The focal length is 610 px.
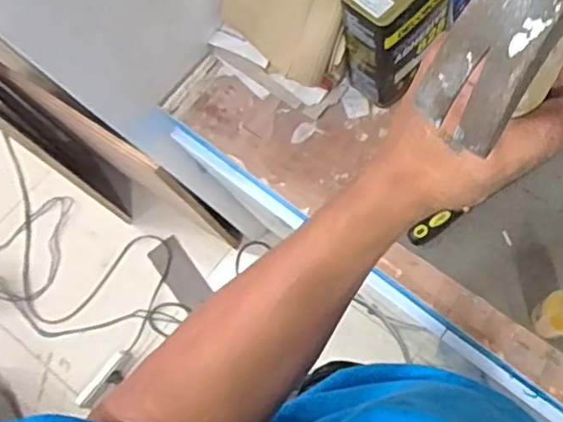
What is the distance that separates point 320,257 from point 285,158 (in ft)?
2.306

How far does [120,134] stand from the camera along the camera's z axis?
1.109 meters

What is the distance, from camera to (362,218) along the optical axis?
334 millimetres

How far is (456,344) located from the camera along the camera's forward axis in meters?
0.950

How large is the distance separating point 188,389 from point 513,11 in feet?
0.967

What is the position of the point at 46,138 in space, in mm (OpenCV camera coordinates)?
(-614, -213, 1883)

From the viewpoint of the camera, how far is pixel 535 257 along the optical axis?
0.898 meters

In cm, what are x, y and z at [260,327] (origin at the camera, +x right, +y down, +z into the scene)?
(-0.7, 6.5, 37.2)

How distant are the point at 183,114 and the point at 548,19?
964mm

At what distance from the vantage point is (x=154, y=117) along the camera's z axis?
1.117 meters

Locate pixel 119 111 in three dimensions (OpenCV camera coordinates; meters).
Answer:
(-0.246, -0.166, 1.066)

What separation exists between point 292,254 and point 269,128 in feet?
2.326

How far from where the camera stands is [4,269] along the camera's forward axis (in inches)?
81.39

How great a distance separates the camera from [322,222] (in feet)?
1.167

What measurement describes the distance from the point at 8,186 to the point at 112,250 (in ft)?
1.219

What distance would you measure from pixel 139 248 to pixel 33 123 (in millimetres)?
443

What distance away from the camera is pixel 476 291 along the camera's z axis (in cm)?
92.6

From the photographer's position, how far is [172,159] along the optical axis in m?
1.193
